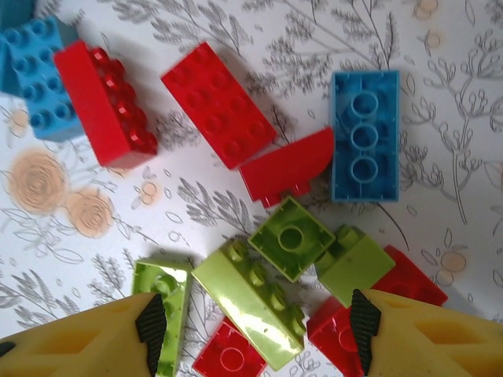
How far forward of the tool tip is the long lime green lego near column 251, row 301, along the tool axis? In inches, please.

1.6

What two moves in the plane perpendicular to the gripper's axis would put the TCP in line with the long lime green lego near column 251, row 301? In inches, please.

left: 0.1 / down: 1.6

